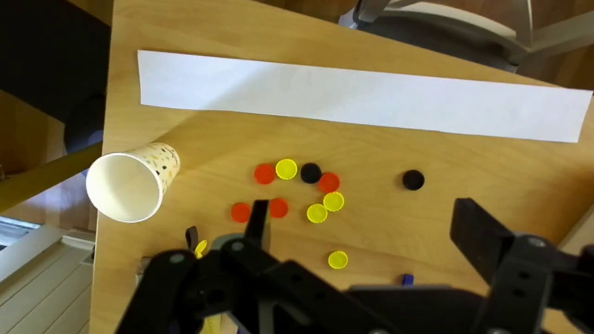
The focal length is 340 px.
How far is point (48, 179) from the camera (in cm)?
87.5
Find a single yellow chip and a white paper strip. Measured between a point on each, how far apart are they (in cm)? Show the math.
Single yellow chip: pixel (338, 259), depth ≈ 56.3 cm
White paper strip: pixel (362, 95), depth ≈ 47.7 cm
Gap across the image ≈ 25.4 cm
Depth gap = 56.3 - 47.7 = 8.6 cm
Distance = sqrt(gap across the image^2 + depth gap^2) = sqrt(25.4^2 + 8.6^2) = 26.8 cm
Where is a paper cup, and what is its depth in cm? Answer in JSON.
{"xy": [127, 185], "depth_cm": 45.4}
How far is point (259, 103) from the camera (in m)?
0.482
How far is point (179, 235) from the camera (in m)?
0.556
